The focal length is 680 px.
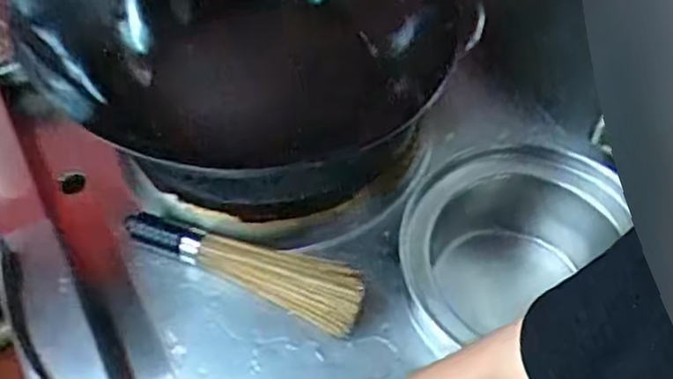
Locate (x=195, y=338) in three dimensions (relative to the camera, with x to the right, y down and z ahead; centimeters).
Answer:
(-16.8, 17.6, 80.4)

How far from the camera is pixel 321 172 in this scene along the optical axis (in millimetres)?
794

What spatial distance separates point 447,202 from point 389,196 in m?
0.073

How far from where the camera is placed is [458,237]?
36.69 inches

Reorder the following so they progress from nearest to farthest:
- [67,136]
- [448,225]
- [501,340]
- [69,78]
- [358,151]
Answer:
[501,340]
[69,78]
[358,151]
[448,225]
[67,136]

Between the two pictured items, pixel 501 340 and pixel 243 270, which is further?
pixel 243 270

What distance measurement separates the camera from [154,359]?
2.615 ft

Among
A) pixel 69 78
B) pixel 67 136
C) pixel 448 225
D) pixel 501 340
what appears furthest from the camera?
pixel 67 136

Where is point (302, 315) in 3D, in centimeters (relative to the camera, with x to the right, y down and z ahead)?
(-3.9, 14.6, 78.7)

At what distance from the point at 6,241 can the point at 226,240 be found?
25.3 centimetres

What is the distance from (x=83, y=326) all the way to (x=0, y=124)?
0.412 metres

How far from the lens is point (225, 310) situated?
0.811 meters

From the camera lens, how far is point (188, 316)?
81.8cm

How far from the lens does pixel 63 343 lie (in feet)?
2.433

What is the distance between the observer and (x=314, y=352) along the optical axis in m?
0.784

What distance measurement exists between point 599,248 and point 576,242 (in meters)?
0.026

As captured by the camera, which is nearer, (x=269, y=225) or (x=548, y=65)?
(x=269, y=225)

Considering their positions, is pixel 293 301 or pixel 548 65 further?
pixel 548 65

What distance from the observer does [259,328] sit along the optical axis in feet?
2.597

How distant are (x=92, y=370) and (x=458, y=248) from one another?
19.45 inches

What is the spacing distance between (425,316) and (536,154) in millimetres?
253

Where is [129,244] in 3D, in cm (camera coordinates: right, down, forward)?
(-25.5, 6.8, 83.4)

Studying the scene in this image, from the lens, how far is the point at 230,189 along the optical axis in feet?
2.594
